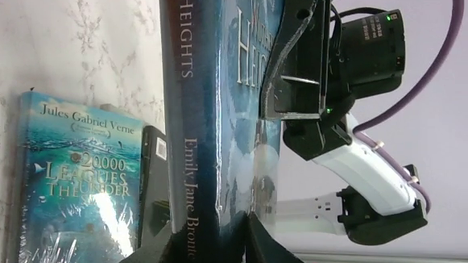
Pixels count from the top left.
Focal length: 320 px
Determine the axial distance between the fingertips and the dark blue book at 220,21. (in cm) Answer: ~1.9 centimetres
